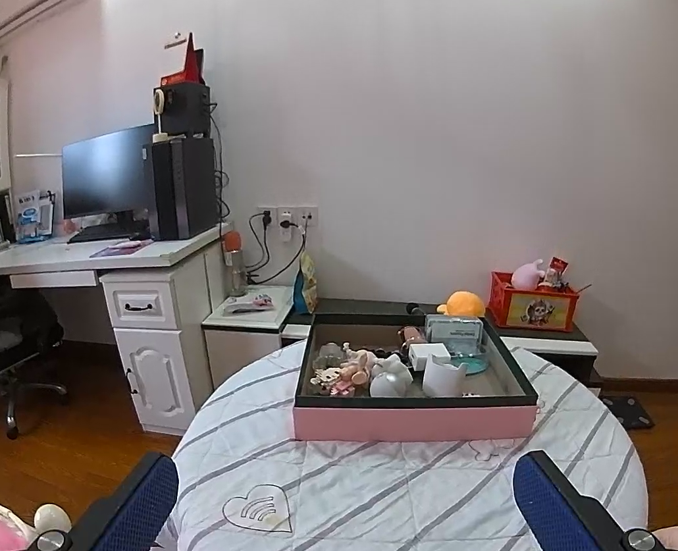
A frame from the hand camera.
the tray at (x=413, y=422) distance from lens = 17 inches
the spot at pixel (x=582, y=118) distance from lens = 55 inches
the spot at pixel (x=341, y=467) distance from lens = 15 inches
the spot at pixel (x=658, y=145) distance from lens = 53 inches
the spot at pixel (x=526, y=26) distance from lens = 52 inches
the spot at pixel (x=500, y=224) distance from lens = 62 inches
